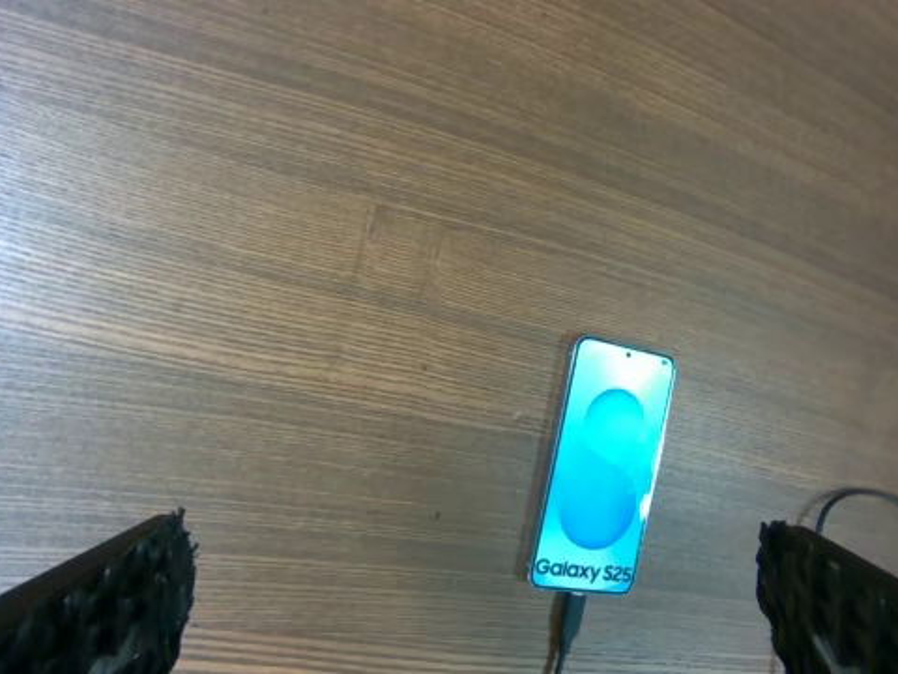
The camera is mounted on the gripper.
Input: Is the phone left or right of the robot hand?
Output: I'd say right.
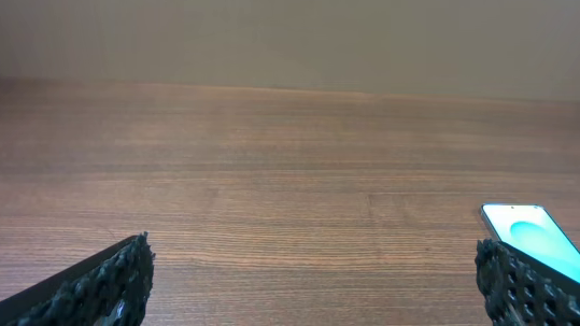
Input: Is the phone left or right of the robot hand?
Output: I'd say right.
